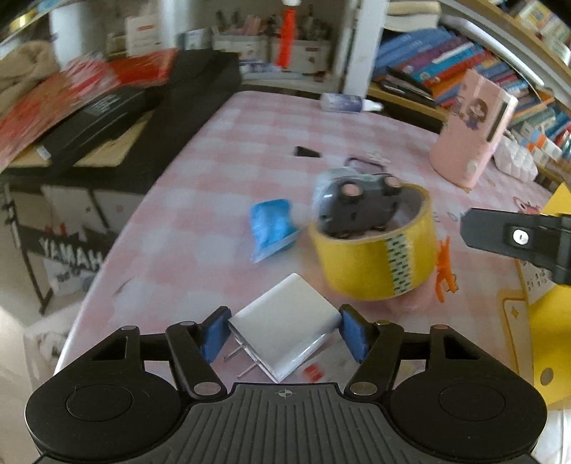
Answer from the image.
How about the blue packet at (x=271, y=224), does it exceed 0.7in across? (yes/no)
yes
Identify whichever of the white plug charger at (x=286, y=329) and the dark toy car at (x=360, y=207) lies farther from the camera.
the dark toy car
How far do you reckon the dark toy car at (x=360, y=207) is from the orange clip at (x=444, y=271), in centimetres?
8.8cm
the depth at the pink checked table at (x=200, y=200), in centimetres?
23.7cm
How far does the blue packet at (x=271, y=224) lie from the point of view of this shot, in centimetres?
20.1cm
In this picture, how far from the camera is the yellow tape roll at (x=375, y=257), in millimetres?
138mm
